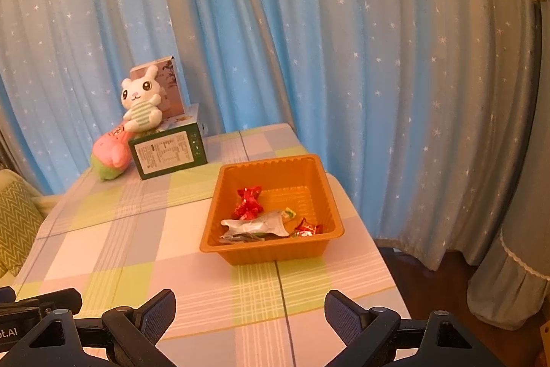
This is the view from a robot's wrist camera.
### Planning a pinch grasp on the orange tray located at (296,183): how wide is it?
It measures about 21.5 centimetres.

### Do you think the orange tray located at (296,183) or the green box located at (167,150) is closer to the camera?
The orange tray is the nearer one.

